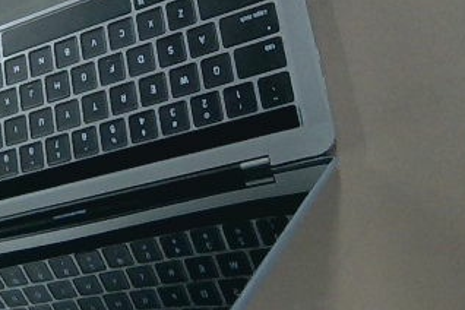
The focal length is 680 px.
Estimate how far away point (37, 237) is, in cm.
39.0
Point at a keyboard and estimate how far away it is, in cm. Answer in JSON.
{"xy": [161, 67], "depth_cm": 36.9}
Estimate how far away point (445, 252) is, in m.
0.297
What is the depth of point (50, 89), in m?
0.402
